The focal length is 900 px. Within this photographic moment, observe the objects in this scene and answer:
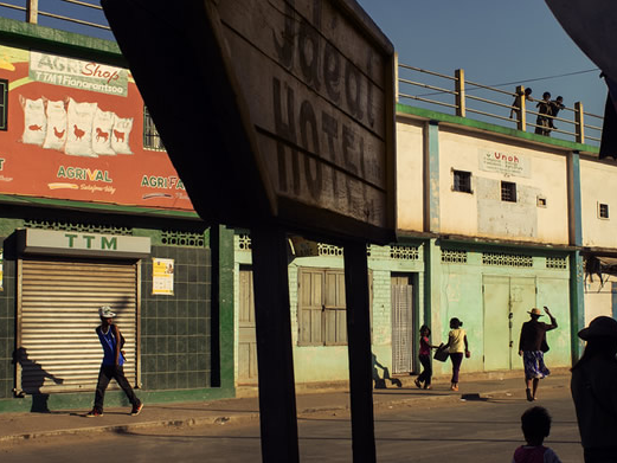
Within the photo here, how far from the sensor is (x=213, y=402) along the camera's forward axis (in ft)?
57.9

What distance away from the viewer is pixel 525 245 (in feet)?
83.1

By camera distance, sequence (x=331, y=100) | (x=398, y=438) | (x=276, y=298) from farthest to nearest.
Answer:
1. (x=398, y=438)
2. (x=331, y=100)
3. (x=276, y=298)

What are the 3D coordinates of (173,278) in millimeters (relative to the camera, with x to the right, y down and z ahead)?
(-2646, 932, 17784)

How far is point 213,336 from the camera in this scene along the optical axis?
18287 mm

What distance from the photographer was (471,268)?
79.1 feet

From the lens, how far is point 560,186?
2686cm

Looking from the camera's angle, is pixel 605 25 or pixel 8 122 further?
pixel 8 122

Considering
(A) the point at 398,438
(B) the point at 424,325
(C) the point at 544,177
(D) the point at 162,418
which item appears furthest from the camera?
(C) the point at 544,177

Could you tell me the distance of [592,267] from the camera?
27.3 m

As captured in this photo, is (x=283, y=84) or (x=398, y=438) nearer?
(x=283, y=84)

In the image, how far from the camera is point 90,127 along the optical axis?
16.9m

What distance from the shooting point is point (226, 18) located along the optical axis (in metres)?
2.06

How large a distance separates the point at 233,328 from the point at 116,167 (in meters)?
4.04

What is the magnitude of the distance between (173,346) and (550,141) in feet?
45.8

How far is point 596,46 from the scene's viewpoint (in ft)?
5.53

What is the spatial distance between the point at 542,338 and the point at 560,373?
955 centimetres

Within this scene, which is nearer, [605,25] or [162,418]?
[605,25]

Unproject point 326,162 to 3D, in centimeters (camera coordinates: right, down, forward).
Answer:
(5, -21, 277)

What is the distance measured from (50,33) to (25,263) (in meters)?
4.12

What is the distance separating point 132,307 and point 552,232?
1410cm

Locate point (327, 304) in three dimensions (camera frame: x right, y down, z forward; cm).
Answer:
(44, 169, 2073)

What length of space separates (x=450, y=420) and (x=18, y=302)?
25.2ft
